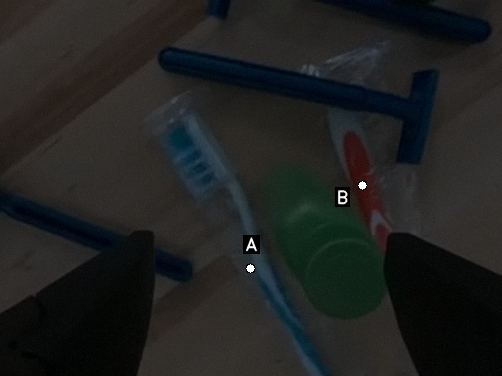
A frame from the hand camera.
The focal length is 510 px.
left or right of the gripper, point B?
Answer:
I'd say right.
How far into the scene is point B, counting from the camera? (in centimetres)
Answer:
The camera is 22.3cm from point B.
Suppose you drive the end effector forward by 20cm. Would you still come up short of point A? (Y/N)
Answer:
N
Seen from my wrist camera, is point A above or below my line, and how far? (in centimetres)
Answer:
Approximately 6.7cm down.
